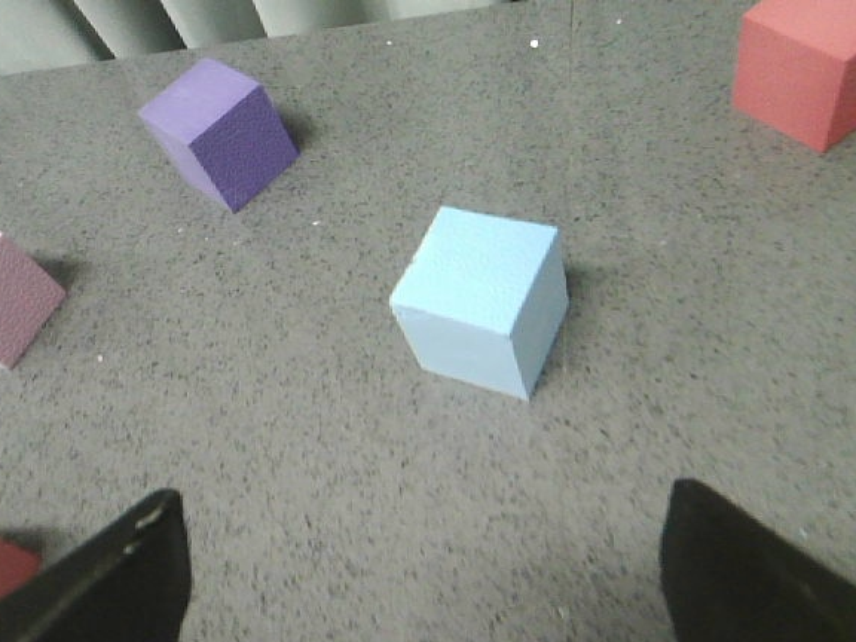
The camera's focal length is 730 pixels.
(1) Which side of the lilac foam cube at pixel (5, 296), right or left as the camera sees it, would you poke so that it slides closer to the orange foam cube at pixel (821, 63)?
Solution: Left.
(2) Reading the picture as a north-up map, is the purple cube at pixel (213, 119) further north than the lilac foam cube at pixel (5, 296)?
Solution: Yes.
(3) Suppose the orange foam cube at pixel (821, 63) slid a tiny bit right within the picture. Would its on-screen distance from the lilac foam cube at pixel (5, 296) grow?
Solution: Yes.
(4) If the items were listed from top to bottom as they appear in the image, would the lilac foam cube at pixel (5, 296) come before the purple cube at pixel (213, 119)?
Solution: No.
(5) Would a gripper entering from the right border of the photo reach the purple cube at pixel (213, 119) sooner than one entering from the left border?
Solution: No.
